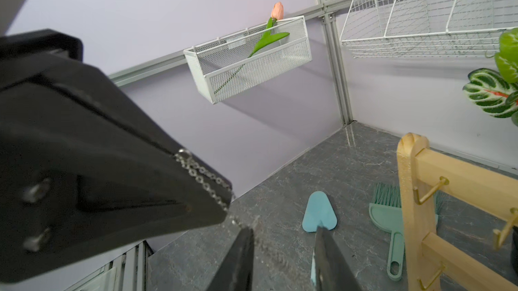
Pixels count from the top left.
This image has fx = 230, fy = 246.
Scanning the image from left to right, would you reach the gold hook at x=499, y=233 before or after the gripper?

after

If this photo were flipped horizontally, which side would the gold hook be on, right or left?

left

